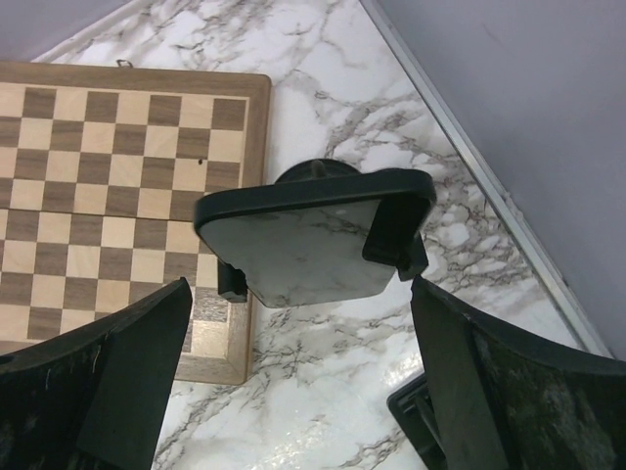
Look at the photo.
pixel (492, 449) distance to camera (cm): 8.1
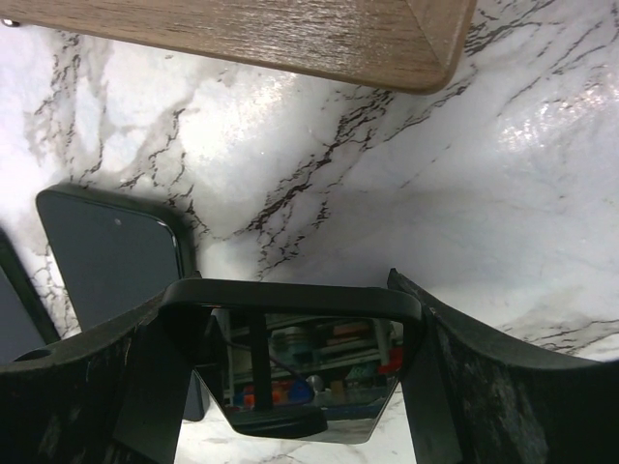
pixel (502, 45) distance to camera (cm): 10.4
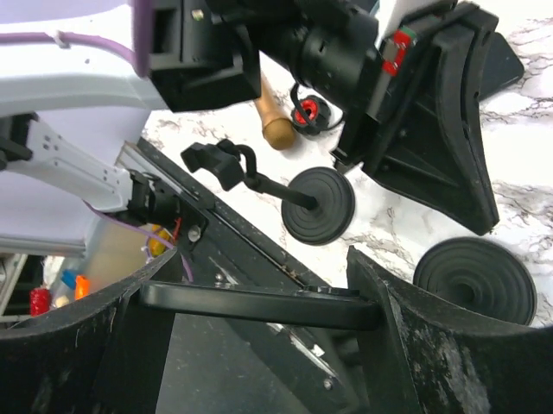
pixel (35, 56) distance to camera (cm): 23.6
